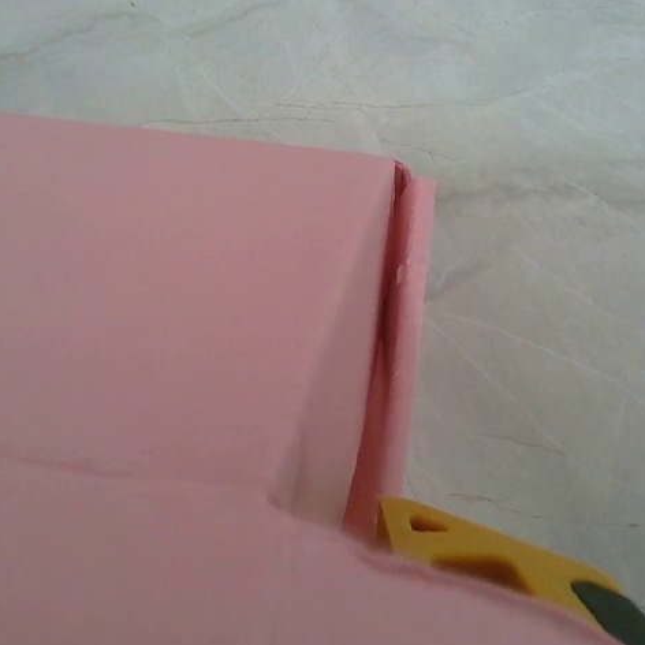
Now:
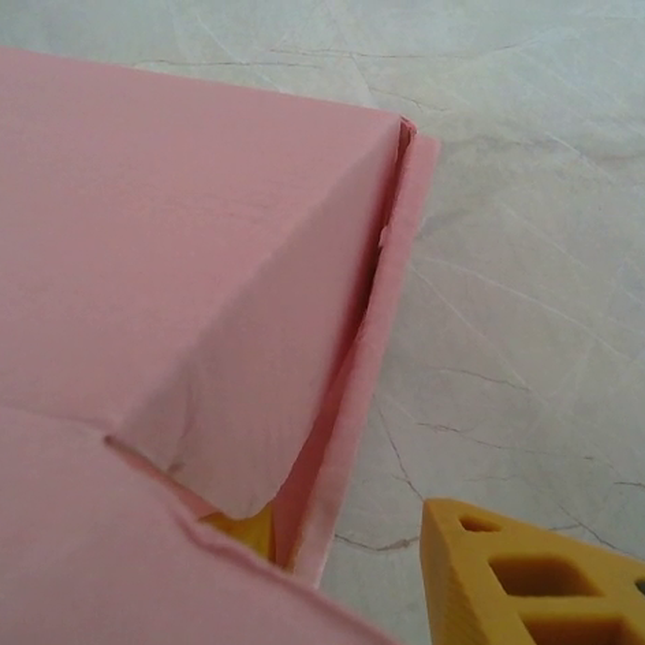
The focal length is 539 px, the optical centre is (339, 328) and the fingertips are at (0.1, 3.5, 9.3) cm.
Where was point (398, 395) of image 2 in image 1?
[427, 464]
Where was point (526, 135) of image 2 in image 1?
[543, 183]
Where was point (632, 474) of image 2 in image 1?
out of view
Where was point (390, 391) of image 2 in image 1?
[418, 459]
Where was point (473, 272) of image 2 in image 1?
[497, 329]
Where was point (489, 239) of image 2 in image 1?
[512, 293]
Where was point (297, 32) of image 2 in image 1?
[304, 85]
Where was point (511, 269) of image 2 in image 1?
[537, 324]
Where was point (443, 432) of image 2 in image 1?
[477, 502]
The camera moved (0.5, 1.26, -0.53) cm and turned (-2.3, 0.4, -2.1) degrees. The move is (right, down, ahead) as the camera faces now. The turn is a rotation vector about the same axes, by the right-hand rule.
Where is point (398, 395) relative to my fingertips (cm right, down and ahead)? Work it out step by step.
Match in image 1: (427, 464)
Lens distortion: small
Corrected for the turn = (427, 464) rotated by (2.3, -0.4, 2.1) degrees = (418, 444)
Parallax in y = 444 - 395 = 49 px
Pixels from centre = 444 - 328 = 116 px
Depth = (focal length * move down - pixels from centre * move ahead) / parallax = (539 * 1.26 - 116 * (-0.53)) / 49 = (679.14 - (-61.48)) / 49 = 740.62 / 49 = 15.1 cm
Right of the camera = (x - centre x) * depth / focal length = (398 - 339) * 15.1 / 539 = 1.7 cm
Down from the camera = (y - centre y) * depth / focal length = (395 - 328) * 15.1 / 539 = 1.9 cm
Offset = (right, down, depth) - fingertips = (1.7, 1.9, 15.1) - (0.1, 3.5, 9.3) = (1.6, -1.6, 5.8) cm
Would the fingertips close on that exact spot? no
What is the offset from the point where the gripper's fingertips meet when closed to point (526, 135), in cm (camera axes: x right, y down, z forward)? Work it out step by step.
Match in image 1: (543, 183)
Lens distortion: small
Corrected for the turn = (543, 183) rotated by (2.3, -0.4, 2.1) degrees = (547, 168)
Parallax in y = 168 - 135 = 33 px
Pixels from centre = 168 - 328 = -160 px
Depth = (focal length * move down - pixels from centre * move ahead) / parallax = (539 * 1.26 - (-160) * (-0.53)) / 33 = (679.14 - 84.8) / 33 = 594.34 / 33 = 18.0 cm
Right of the camera = (x - centre x) * depth / focal length = (526 - 339) * 18.0 / 539 = 6.2 cm
Down from the camera = (y - centre y) * depth / focal length = (135 - 328) * 18.0 / 539 = -6.4 cm
Offset = (right, down, depth) - fingertips = (6.2, -6.4, 18.0) - (0.1, 3.5, 9.3) = (6.1, -9.9, 8.7) cm
Would the fingertips close on that exact spot? no
